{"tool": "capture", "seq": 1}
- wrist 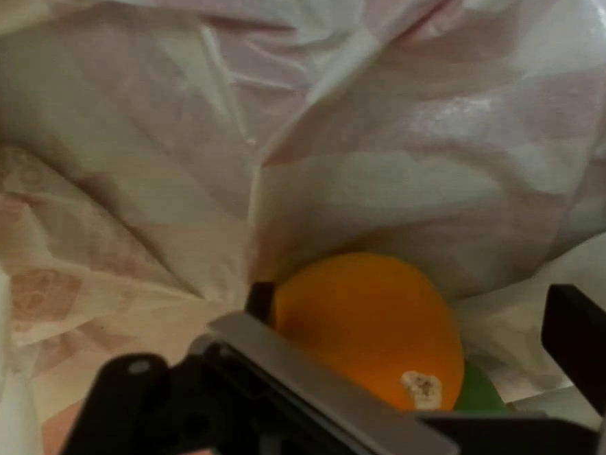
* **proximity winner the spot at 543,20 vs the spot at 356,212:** spot at 543,20
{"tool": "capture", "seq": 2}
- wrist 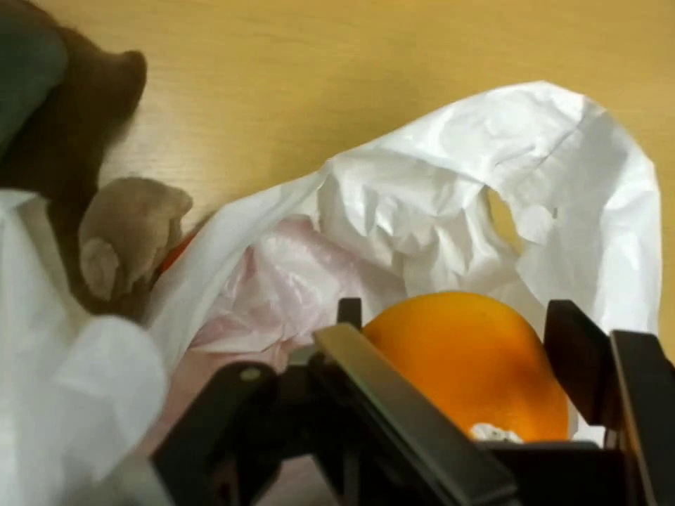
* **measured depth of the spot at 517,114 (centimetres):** 20.5
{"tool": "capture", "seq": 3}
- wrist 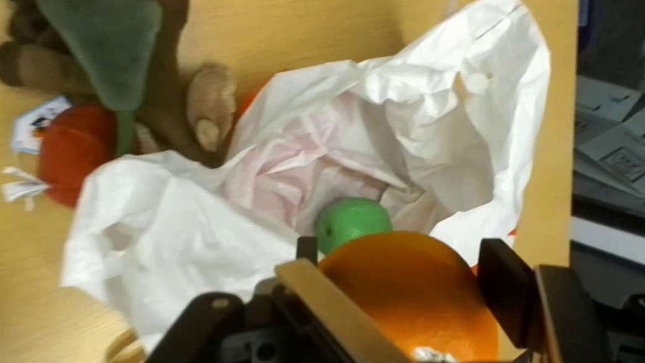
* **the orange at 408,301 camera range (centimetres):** 13.8
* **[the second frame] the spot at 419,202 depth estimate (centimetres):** 21.9
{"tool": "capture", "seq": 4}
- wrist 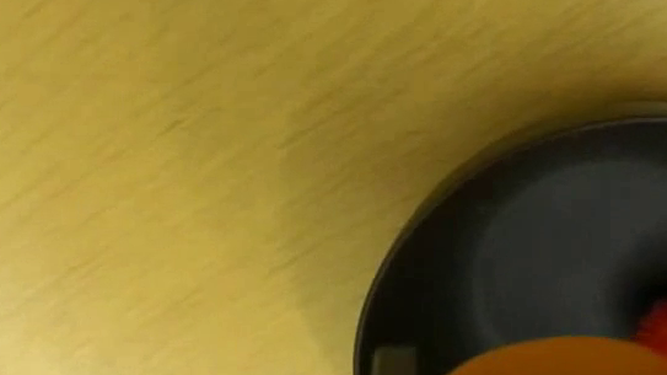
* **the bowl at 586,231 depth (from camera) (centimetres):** 32.1
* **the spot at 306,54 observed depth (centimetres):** 31.2
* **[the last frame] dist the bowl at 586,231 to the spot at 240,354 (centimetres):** 15.0
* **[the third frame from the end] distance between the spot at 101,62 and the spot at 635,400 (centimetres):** 28.0
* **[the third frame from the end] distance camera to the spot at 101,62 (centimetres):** 27.2
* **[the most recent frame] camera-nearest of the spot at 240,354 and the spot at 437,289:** spot at 437,289
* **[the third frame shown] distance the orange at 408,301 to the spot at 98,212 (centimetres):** 19.7
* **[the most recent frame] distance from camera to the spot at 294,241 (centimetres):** 34.5
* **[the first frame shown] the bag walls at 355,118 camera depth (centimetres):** 15.5
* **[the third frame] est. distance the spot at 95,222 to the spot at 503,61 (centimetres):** 31.5
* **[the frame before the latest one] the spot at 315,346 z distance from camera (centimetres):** 9.6
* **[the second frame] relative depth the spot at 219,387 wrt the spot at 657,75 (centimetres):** -40.2
